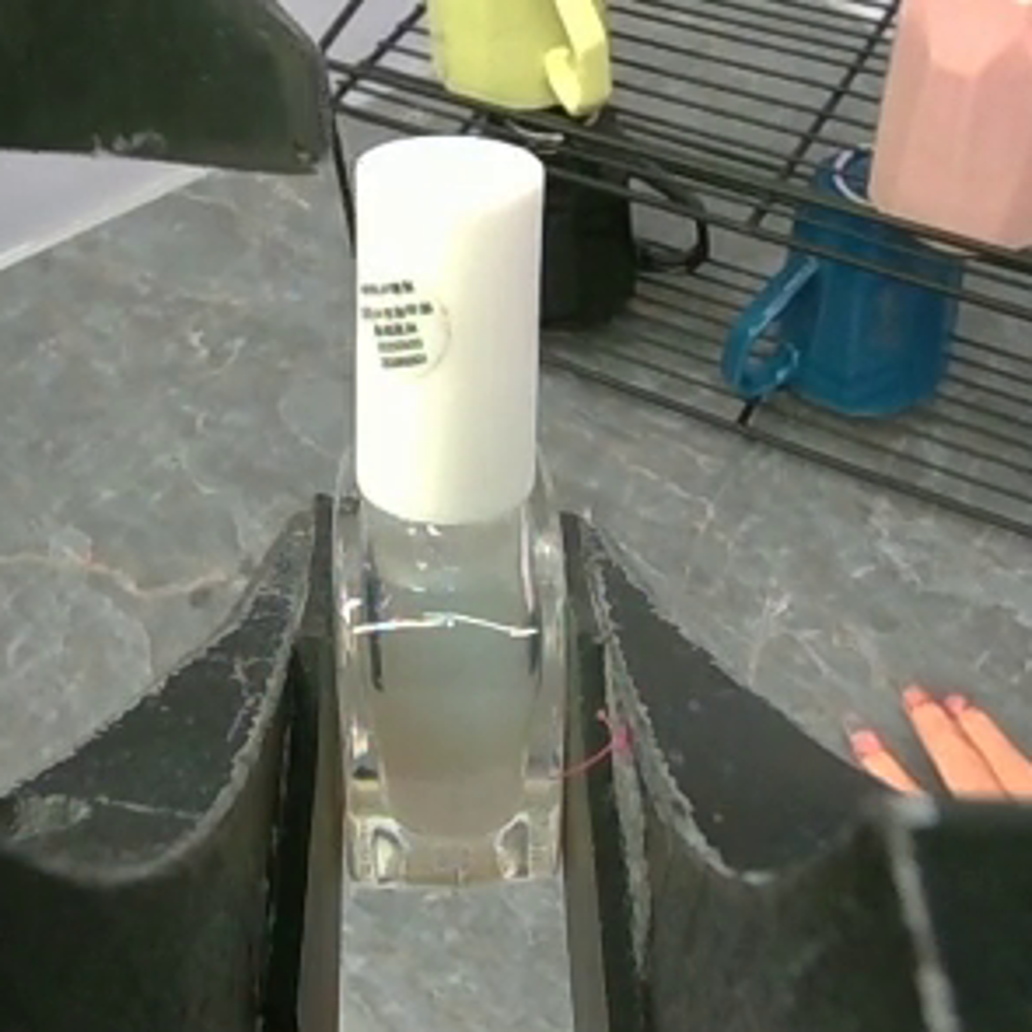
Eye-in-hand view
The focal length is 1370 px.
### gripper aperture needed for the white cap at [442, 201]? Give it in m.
0.015

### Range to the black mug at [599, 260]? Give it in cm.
68.6

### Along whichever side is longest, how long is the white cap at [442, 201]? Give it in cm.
3.3

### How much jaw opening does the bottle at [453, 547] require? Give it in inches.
0.8

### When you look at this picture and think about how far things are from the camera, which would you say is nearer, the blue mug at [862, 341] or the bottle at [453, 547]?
bottle

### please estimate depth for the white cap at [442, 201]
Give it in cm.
10.7

